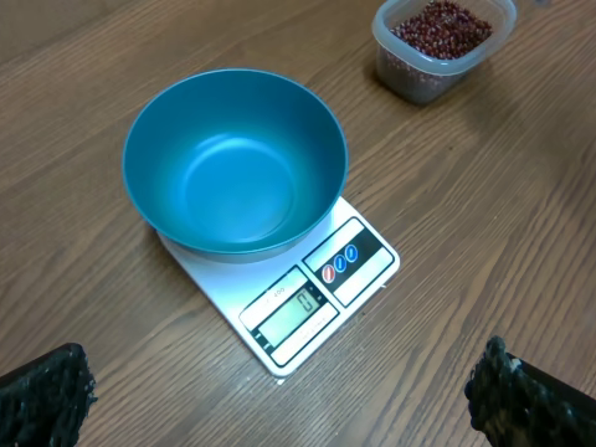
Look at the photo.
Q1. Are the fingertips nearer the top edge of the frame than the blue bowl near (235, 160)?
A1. No.

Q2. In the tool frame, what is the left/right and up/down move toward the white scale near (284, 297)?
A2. Left: 0.003 m, then down: 0.131 m.

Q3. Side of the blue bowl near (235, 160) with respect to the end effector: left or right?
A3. Left.

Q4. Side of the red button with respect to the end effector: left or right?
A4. Right.

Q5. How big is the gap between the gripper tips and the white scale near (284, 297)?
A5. 0.244 m.

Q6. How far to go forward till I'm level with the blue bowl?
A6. 0.288 m.

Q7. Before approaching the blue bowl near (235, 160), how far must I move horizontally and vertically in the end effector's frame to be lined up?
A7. Left: 0.049 m, then down: 0.039 m.

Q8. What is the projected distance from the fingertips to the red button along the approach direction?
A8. 0.226 m.

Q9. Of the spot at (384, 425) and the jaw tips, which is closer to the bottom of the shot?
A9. The spot at (384, 425).

